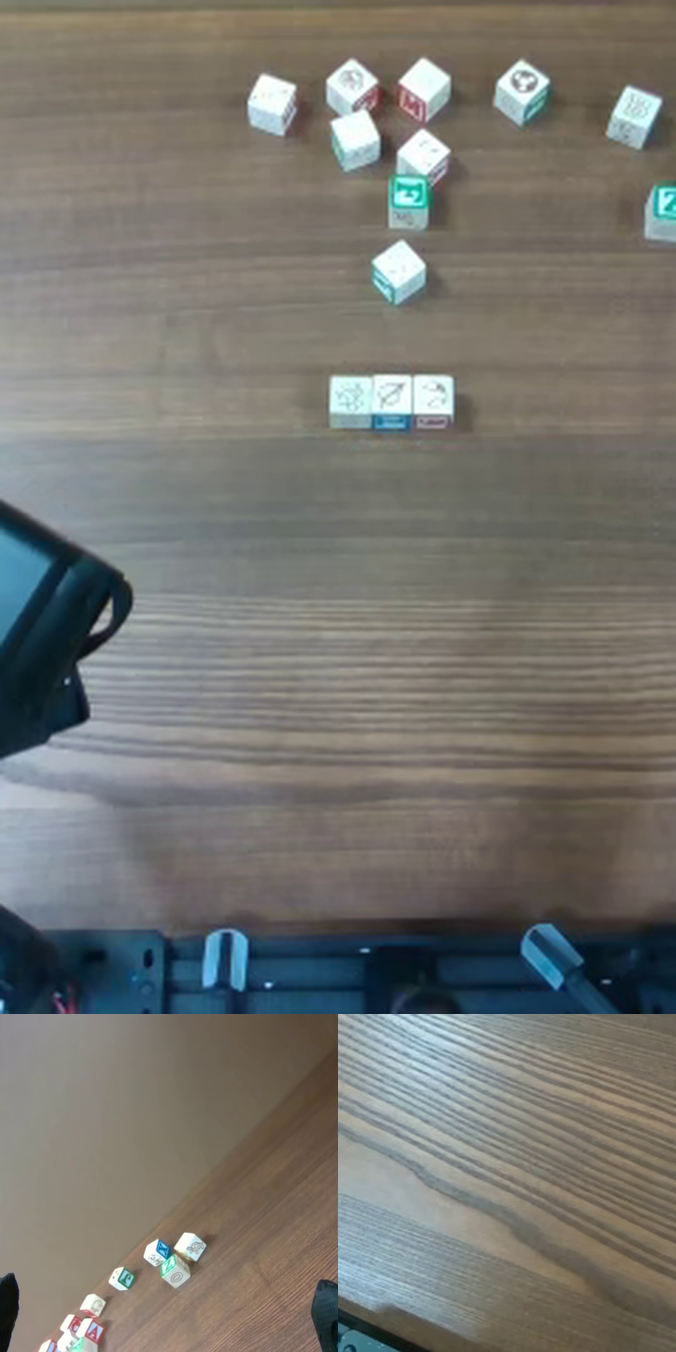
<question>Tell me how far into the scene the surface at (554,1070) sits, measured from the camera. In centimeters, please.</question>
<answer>34.1</answer>
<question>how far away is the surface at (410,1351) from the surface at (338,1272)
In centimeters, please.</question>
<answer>8.1</answer>
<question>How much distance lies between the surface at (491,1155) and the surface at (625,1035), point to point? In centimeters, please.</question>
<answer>12.6</answer>
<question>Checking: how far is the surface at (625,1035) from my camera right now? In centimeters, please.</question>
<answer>33.3</answer>
